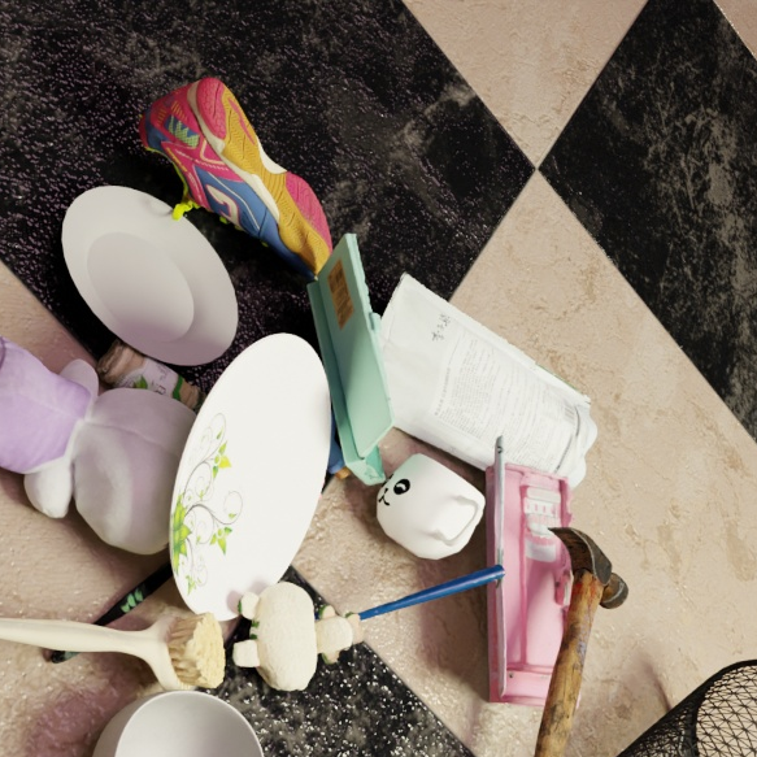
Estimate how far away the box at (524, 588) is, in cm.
111.2
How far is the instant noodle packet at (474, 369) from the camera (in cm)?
118.9
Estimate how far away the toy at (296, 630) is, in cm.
95.9
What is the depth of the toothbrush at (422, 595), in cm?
100.7
